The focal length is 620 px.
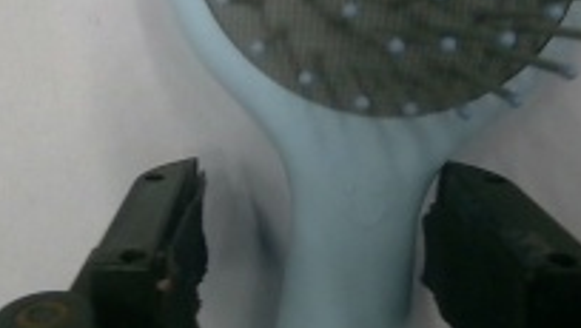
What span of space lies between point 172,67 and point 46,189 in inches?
1.26

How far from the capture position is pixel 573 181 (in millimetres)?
123

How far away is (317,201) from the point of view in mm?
99

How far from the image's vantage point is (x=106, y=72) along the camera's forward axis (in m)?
0.111

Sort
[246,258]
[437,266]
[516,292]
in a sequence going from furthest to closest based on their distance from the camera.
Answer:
1. [246,258]
2. [437,266]
3. [516,292]

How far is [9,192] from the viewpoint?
0.110 meters

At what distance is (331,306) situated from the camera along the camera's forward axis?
0.327ft

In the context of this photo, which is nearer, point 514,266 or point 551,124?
point 514,266

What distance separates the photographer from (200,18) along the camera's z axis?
0.094m

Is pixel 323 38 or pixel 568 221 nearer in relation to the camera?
pixel 323 38

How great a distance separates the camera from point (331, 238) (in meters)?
0.099

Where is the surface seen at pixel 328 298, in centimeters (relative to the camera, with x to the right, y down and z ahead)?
(0.6, 2.2, 10.0)

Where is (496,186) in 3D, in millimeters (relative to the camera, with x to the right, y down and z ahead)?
(28, 3, 87)

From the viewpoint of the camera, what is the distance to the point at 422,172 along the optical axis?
8.7cm

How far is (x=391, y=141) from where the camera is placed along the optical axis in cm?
9.3

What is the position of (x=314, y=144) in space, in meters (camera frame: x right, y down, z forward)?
(0.004, -0.003, 0.098)

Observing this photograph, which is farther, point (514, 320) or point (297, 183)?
point (297, 183)

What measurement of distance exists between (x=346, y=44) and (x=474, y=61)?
17 millimetres

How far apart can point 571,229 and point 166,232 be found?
0.085m

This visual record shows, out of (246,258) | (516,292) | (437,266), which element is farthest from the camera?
(246,258)

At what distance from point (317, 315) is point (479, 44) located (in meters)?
0.048

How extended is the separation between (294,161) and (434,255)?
0.026m
